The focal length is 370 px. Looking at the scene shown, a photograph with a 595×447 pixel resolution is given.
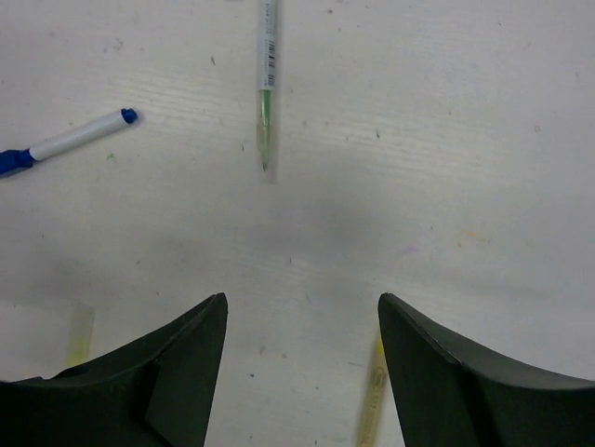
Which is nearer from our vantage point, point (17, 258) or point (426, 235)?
point (426, 235)

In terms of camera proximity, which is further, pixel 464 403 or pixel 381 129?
pixel 381 129

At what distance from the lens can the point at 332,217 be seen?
22.4 centimetres

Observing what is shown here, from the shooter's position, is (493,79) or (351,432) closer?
(493,79)

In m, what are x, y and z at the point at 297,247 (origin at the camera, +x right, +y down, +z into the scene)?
(-0.004, 0.011, 0.229)

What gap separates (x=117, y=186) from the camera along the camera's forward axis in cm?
23.2

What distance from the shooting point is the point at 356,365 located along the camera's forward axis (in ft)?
0.79

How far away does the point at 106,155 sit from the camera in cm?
22.9

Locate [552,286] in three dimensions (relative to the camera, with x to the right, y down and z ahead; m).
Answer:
(0.150, 0.034, 0.219)

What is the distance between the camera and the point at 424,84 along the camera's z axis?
0.671ft

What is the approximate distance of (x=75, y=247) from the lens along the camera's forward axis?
243mm

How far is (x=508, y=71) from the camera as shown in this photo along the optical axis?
0.654 feet

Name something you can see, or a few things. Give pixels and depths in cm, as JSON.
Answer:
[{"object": "slim green pen", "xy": [267, 84], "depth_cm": 21.2}]

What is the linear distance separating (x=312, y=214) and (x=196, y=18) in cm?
13.2

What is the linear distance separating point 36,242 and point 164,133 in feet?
0.39

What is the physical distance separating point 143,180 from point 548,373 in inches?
8.91

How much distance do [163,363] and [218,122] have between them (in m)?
0.17

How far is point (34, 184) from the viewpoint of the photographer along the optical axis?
0.24 metres
